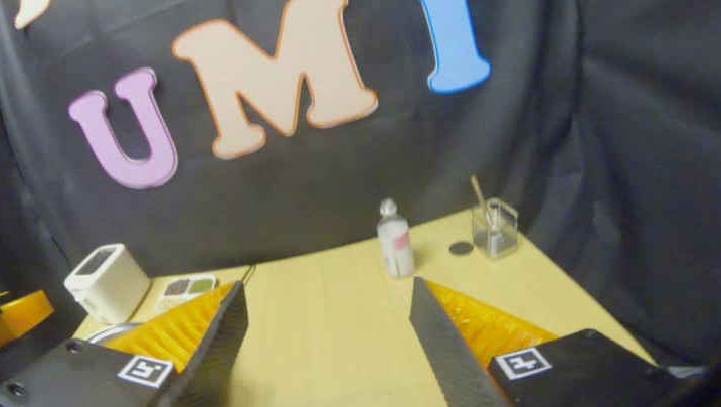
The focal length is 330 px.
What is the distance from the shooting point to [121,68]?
0.48 metres

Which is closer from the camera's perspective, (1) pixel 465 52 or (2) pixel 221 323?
(2) pixel 221 323

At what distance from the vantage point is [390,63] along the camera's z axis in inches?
23.86

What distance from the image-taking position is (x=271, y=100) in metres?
0.60

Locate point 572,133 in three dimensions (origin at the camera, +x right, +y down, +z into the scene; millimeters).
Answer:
(644, -202, 795)

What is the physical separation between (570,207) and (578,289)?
0.50 metres

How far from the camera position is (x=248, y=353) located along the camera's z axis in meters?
0.53

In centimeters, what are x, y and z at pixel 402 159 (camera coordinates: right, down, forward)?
(9.7, -11.1, 72.4)

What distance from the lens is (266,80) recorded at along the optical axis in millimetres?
576

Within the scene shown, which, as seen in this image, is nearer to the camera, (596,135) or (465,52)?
(465,52)

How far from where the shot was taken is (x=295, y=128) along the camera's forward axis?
641 millimetres

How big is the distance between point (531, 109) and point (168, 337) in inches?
34.69

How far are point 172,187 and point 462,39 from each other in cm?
76.1

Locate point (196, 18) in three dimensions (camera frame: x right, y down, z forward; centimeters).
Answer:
(-32.3, -40.8, 47.9)

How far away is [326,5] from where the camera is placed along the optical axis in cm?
51.8

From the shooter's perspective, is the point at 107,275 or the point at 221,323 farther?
the point at 107,275

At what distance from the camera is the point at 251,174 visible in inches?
26.66

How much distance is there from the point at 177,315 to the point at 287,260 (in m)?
0.72

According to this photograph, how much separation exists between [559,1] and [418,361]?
39.23 inches

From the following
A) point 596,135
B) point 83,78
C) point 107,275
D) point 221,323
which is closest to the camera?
point 221,323

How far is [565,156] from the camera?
83.0 cm

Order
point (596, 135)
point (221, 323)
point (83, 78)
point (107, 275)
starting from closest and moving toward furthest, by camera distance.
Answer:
point (221, 323), point (83, 78), point (107, 275), point (596, 135)

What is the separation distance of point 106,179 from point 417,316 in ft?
2.56
